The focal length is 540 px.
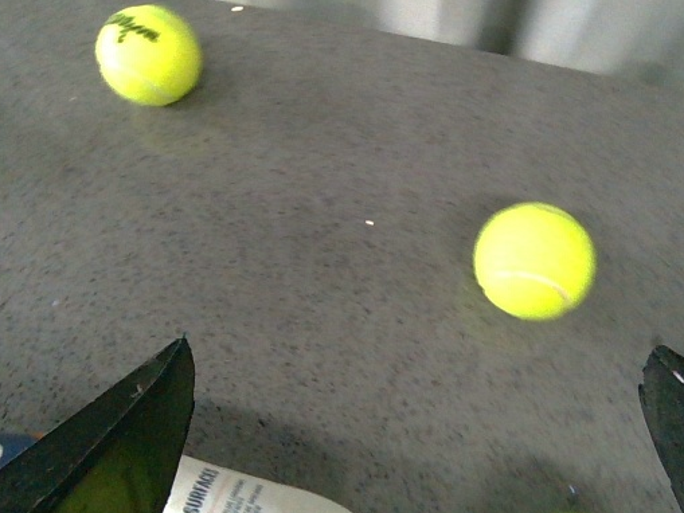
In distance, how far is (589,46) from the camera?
0.410 metres

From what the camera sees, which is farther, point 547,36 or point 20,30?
point 20,30

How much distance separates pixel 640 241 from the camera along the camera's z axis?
0.354 meters

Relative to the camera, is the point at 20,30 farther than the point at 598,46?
Yes

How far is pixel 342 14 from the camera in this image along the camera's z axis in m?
0.479

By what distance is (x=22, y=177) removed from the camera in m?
0.385

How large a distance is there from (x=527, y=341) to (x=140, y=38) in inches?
12.64

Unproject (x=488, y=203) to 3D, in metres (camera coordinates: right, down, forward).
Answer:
(0.102, -0.037, 0.368)

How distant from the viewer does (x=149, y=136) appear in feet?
1.314

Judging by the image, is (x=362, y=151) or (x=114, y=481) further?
(x=362, y=151)

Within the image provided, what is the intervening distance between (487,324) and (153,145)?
0.268 meters

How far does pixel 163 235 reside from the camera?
1.185 ft

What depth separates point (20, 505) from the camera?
65mm

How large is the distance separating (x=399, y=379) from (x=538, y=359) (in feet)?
0.277

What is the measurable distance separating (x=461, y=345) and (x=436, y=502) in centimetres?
8.8

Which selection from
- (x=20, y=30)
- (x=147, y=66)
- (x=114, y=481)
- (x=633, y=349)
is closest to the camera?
(x=114, y=481)

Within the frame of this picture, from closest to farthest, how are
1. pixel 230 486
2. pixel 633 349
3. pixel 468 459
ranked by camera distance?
pixel 230 486 < pixel 468 459 < pixel 633 349

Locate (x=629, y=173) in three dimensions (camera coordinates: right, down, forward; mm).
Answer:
(212, -61, 381)

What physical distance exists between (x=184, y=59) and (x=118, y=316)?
18.4 cm

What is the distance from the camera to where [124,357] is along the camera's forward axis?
32.3 centimetres

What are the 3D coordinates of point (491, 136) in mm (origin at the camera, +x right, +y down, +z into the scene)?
(113, -91, 398)

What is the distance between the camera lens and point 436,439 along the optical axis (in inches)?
11.73

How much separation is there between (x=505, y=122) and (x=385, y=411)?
23.8 cm
